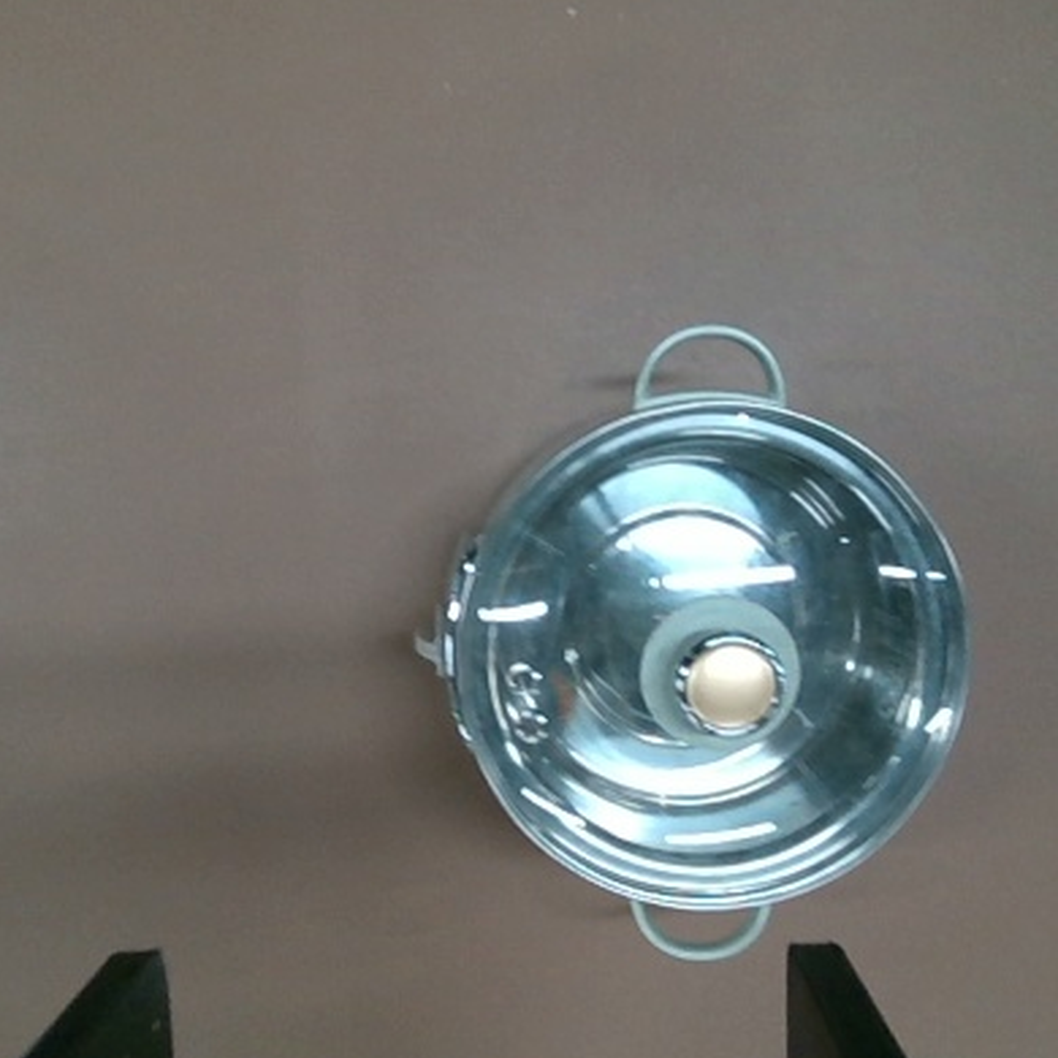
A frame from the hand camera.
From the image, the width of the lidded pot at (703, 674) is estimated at 10 inches.
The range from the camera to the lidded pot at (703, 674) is 17 inches.
